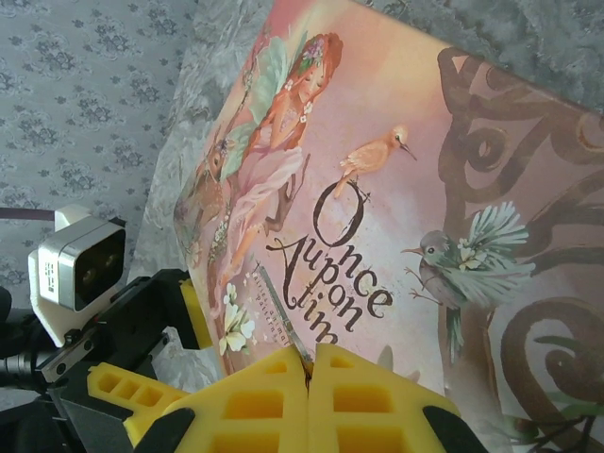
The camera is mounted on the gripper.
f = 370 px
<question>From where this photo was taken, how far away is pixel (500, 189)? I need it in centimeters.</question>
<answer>Roughly 9.9cm.</answer>
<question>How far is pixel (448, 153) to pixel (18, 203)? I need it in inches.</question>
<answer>Roughly 26.1in.</answer>
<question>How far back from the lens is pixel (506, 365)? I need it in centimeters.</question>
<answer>Roughly 9.1cm.</answer>
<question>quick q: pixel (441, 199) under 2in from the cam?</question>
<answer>No.</answer>
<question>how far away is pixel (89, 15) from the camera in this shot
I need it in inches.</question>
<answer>Roughly 21.9in.</answer>
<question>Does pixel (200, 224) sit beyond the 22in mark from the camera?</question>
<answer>No.</answer>
